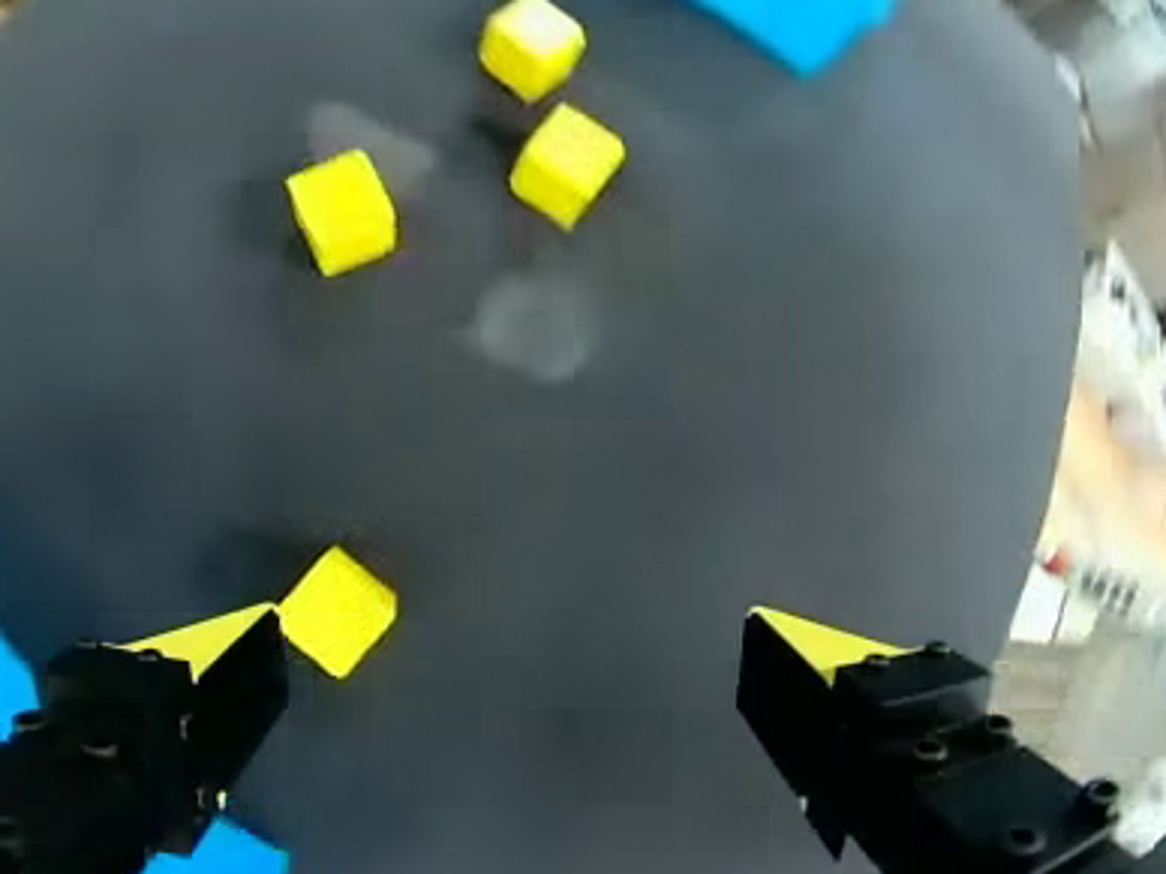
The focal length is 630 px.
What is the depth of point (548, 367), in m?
0.24
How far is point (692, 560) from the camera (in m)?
0.24
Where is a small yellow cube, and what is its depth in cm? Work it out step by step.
Location: (572, 154)
Opposite edges: (529, 138), (600, 189)
Apparent size = sqrt((600 - 529)^2 + (189 - 138)^2) = 87 px
Real size: about 3.3 cm
Distance from the camera = focal length * real size / apparent size = 630 * 3.3 / 87 = 23.9 cm
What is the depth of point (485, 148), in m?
0.26
